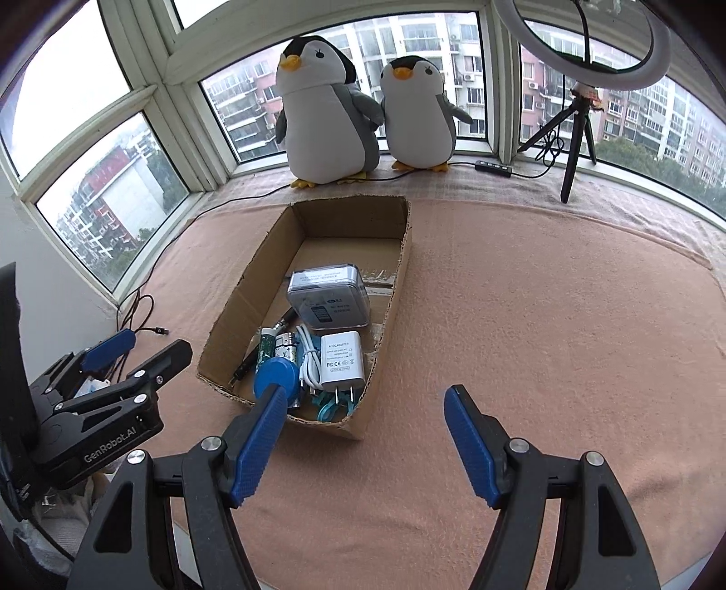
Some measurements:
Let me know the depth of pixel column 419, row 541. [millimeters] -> Pixel column 419, row 541 sits about 171 mm away.
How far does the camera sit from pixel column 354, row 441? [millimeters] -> 234 mm, roughly.
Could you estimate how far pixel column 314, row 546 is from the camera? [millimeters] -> That's 182 mm.
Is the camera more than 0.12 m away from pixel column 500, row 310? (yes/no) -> Yes
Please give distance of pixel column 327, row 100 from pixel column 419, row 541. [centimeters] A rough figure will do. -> It's about 58 cm.
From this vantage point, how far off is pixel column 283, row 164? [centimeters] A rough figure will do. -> I'd estimate 60 cm.
